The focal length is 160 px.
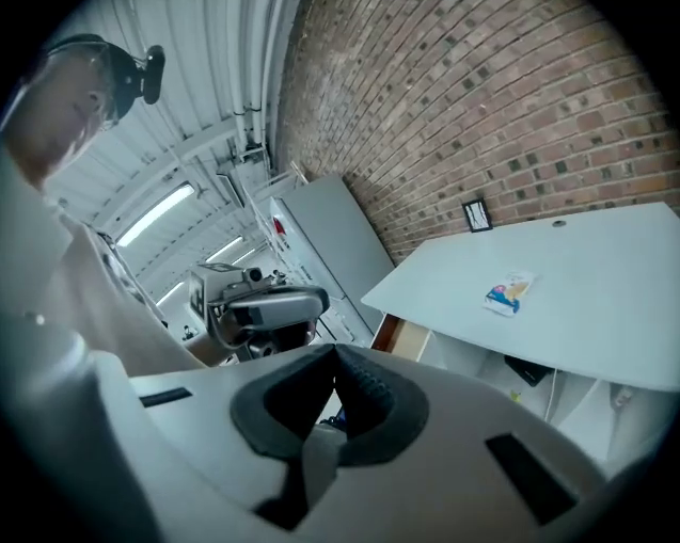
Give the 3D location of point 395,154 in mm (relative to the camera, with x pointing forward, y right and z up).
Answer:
(753, 311, 653)

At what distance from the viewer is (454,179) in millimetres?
607

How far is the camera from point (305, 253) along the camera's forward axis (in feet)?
3.792

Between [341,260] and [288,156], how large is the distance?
1.553 m

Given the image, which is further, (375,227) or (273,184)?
(273,184)

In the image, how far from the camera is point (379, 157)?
0.843 meters

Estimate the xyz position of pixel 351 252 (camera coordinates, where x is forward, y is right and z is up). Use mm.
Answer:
(1167, 85, 140)

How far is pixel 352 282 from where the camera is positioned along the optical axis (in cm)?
116.8

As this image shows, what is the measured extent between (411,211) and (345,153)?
644mm

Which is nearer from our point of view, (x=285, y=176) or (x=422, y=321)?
(x=422, y=321)

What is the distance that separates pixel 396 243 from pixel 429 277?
67.8cm

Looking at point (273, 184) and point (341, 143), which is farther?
point (273, 184)

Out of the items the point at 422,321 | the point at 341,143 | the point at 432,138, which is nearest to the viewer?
the point at 422,321

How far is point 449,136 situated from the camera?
1.596ft

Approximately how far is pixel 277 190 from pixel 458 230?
168.8 centimetres

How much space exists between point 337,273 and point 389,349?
23.19 inches

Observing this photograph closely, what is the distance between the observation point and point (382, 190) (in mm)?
1005

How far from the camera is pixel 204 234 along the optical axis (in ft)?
10.417

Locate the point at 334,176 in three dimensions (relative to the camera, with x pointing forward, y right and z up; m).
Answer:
(1.128, -0.040, 0.729)

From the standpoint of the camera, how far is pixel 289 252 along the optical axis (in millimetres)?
1593

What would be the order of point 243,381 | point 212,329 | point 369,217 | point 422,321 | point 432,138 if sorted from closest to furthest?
1. point 243,381
2. point 212,329
3. point 422,321
4. point 432,138
5. point 369,217

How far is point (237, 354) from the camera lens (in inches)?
6.60

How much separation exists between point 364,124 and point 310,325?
110.1 cm
